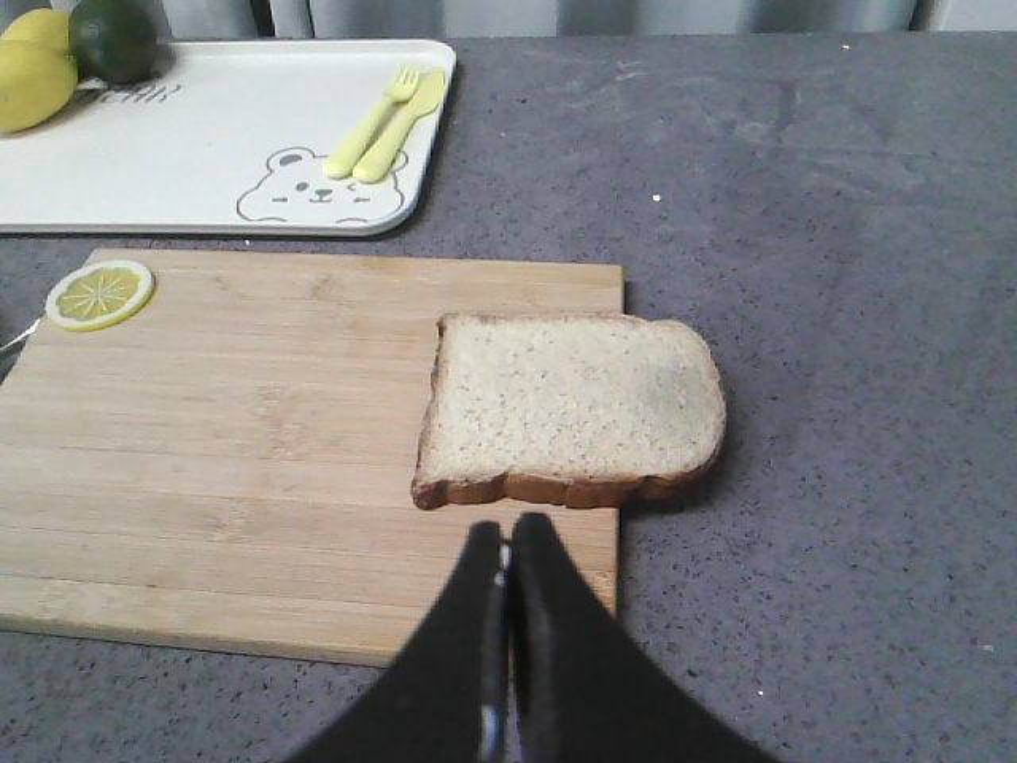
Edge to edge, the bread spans 137mm.
